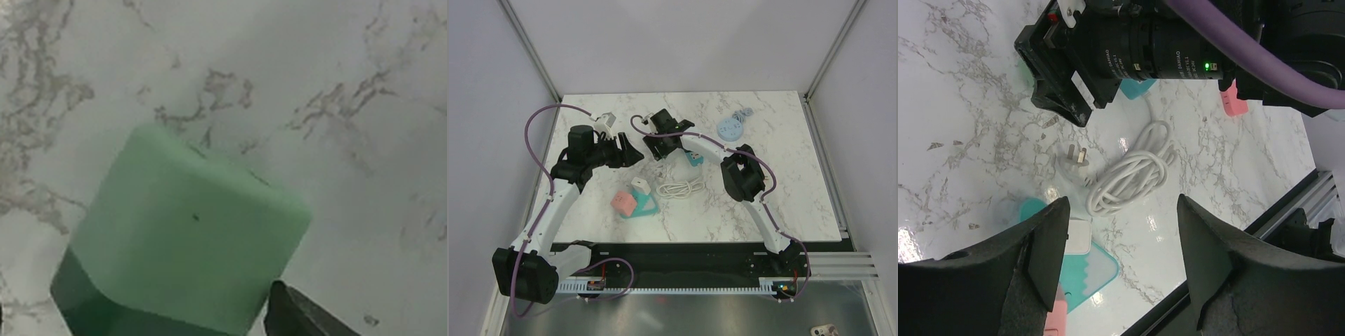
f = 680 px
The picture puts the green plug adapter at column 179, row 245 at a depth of 13.9 cm.
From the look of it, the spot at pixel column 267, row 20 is 15.9 cm from the camera.
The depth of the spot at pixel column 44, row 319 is 17.1 cm.
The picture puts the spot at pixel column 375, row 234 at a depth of 17.2 cm.
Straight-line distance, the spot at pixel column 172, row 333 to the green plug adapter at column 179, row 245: 2.0 cm.
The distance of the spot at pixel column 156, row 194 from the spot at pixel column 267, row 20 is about 5.2 cm.
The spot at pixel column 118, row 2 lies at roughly 15.6 cm from the camera.
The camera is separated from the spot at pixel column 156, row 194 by 13.5 cm.
